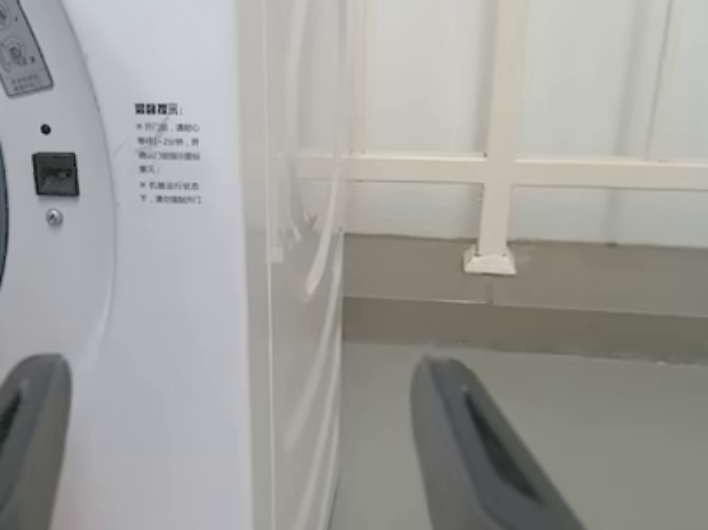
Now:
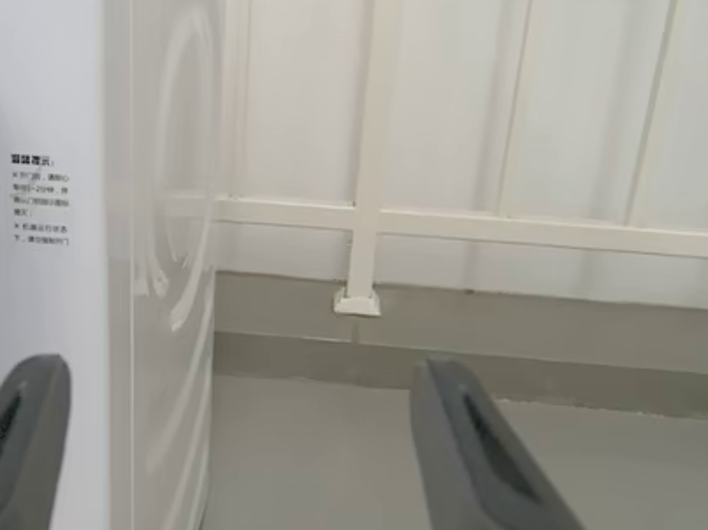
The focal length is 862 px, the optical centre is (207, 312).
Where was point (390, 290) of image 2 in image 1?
[526, 247]
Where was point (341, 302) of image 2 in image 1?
[473, 262]
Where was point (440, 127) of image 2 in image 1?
[577, 68]
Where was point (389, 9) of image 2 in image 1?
out of view
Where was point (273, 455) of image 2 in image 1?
[405, 427]
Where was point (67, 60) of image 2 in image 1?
out of view
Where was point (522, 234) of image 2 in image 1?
[675, 181]
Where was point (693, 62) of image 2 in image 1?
out of view
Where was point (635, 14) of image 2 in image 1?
out of view
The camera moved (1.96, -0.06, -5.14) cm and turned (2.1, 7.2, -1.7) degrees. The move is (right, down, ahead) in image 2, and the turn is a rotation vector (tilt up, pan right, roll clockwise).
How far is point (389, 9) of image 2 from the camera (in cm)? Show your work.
Match in image 1: out of view, so can't triangulate
Estimated depth ≈ 129.6 cm
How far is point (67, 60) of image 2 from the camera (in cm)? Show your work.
Match in image 1: out of view, so can't triangulate
Estimated depth ≈ 42.0 cm
